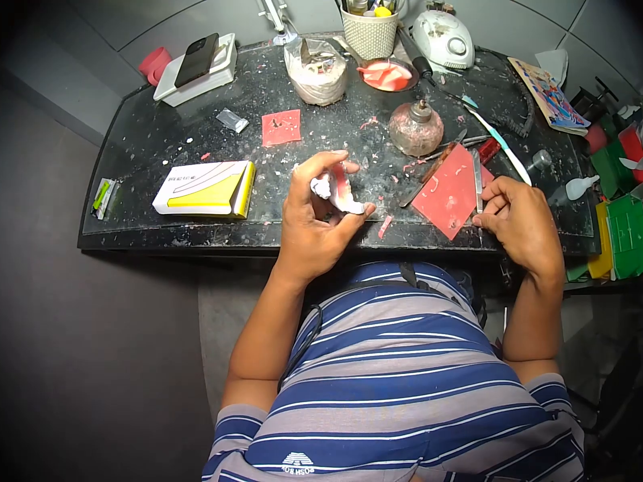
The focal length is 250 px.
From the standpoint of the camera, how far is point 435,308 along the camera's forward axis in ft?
0.93

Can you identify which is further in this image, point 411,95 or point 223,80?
point 223,80

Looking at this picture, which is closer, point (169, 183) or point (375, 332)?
point (375, 332)

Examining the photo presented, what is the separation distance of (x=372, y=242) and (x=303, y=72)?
265 mm

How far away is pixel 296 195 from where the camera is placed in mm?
228

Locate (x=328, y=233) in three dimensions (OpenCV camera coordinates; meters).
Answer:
(0.007, -0.008, 0.262)

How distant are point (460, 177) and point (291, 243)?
9.84 inches

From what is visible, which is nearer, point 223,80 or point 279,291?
point 279,291

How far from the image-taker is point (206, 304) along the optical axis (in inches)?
43.49

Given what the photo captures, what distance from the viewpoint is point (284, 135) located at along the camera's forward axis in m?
0.36

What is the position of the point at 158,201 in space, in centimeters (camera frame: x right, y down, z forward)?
(-24.8, -6.4, 31.5)

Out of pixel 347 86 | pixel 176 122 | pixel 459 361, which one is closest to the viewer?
pixel 459 361

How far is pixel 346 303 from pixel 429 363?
14.0 cm

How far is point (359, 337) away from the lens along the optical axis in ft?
0.93

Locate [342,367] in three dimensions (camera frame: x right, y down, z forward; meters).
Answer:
(0.023, 0.145, 0.258)

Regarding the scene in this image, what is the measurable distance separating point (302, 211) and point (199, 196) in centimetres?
16.8

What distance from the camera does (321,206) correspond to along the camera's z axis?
11.60 inches

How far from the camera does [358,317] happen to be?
304 mm

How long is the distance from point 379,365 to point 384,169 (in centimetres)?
25.6

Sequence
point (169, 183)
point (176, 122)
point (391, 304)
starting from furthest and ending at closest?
point (176, 122), point (169, 183), point (391, 304)

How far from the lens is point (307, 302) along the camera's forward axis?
38.8cm

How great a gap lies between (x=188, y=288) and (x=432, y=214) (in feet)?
3.92

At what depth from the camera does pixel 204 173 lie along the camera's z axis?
0.33 meters
